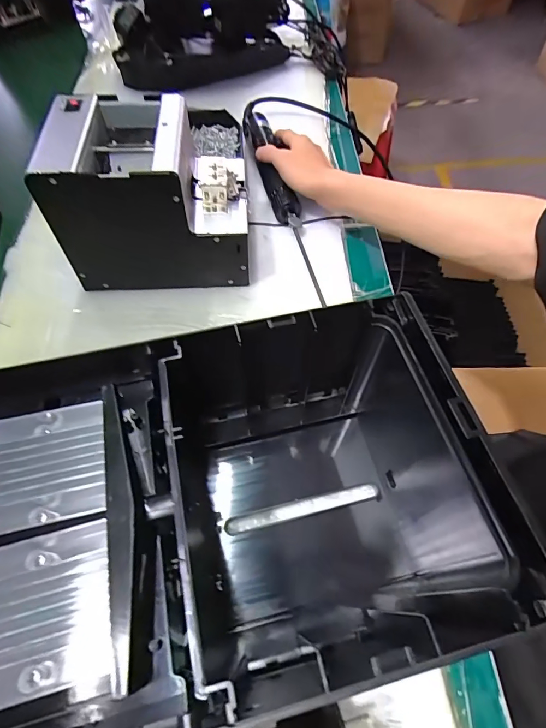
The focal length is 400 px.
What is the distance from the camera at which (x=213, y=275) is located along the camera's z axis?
0.43 m

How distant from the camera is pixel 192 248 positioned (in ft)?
1.30

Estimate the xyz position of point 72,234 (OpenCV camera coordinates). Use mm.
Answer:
(-188, -122, 375)

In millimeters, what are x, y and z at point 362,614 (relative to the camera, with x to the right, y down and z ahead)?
(62, 172, 275)

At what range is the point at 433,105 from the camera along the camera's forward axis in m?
2.03

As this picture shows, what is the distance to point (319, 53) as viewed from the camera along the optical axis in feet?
2.22

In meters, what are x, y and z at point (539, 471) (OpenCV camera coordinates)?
(0.217, 0.087, 0.326)

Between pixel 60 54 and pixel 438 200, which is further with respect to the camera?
pixel 60 54

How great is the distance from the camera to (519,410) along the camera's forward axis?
75.9cm

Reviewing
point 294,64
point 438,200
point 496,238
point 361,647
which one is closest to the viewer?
point 361,647

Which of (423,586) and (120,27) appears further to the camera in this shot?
(120,27)

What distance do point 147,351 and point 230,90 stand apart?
2.113ft

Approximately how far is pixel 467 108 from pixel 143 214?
2.29 m

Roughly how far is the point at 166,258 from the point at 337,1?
2048 mm

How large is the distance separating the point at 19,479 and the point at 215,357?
16.0cm

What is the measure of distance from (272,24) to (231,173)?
0.50m

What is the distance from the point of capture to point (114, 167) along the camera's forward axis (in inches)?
15.01

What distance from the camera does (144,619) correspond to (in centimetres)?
19.7

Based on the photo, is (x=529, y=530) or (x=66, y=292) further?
(x=66, y=292)

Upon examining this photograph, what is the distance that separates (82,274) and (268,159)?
10.32 inches

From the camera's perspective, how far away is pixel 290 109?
2.024 ft

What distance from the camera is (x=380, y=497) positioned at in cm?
32.2

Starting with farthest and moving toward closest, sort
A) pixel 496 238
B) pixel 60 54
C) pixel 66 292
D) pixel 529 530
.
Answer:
pixel 60 54 > pixel 66 292 > pixel 496 238 > pixel 529 530
